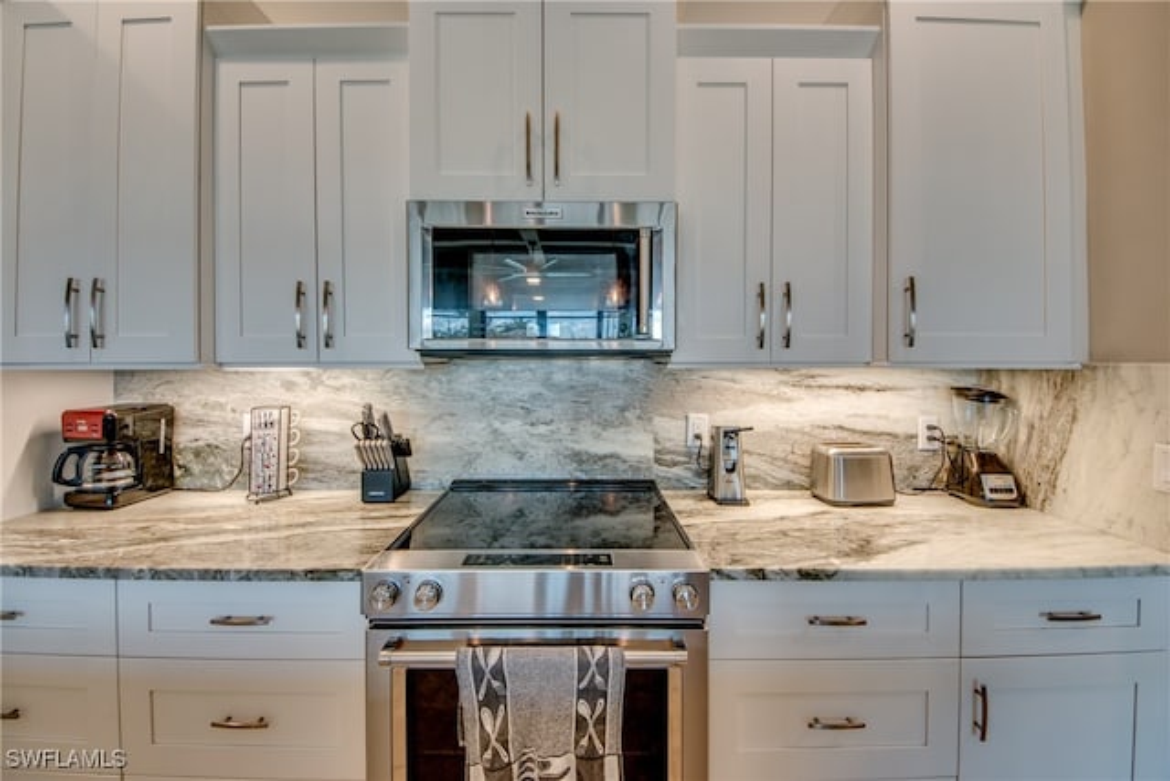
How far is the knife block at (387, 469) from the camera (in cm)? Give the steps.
Edge pixels: (384, 438), (384, 503)
Physical size ≈ 21.3 cm
Size in the image = 503 - 438 = 65 px
Focal length ≈ 550 px
Depth = focal length × physical size / size in the image = 550 × 21.3 / 65 = 180.2 cm
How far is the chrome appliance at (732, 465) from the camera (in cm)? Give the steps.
Edge pixels: (731, 425), (727, 505)
Physical size ≈ 25.7 cm
Size in the image = √((731 - 727)² + (505 - 425)²) = 80 px
Depth = focal length × physical size / size in the image = 550 × 25.7 / 80 = 176.7 cm
